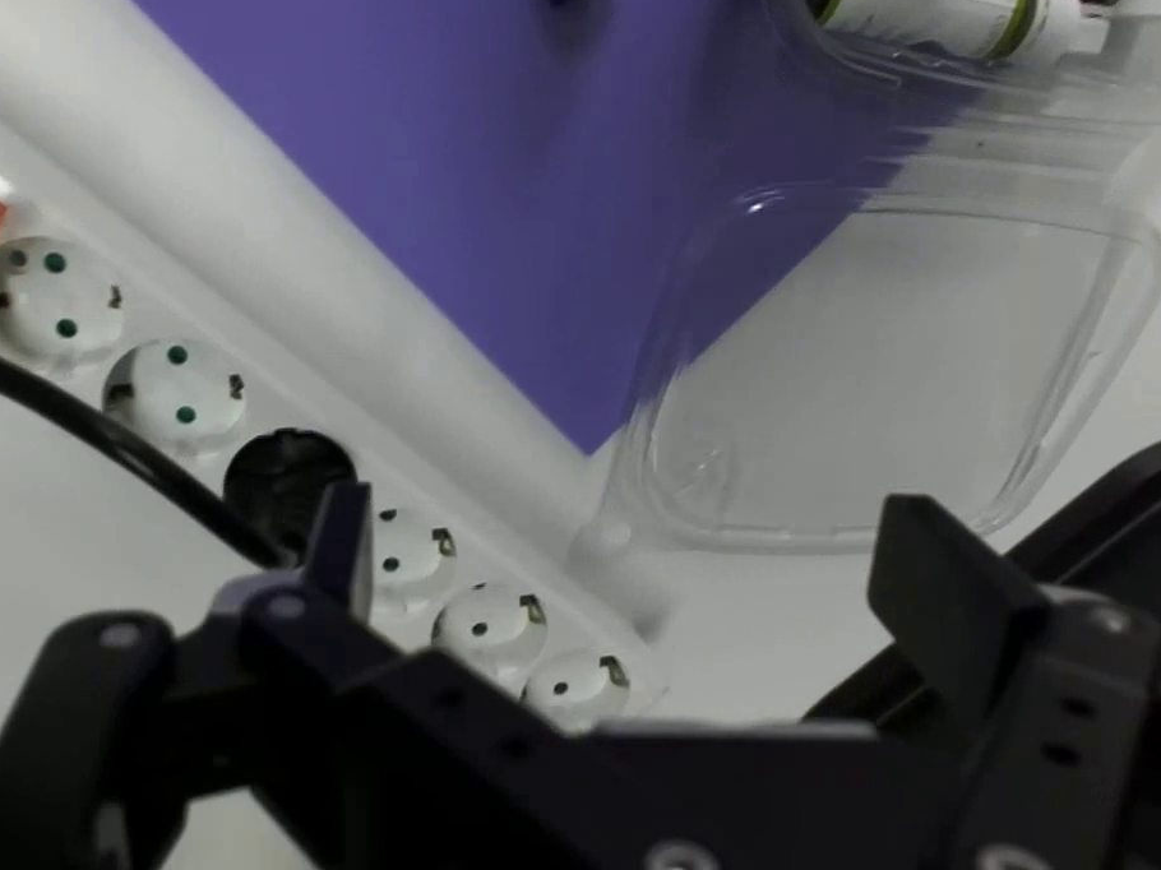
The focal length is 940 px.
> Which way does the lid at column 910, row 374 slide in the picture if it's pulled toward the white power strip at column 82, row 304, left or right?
Left.
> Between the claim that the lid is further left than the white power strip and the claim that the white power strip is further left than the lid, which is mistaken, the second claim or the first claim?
The first claim.
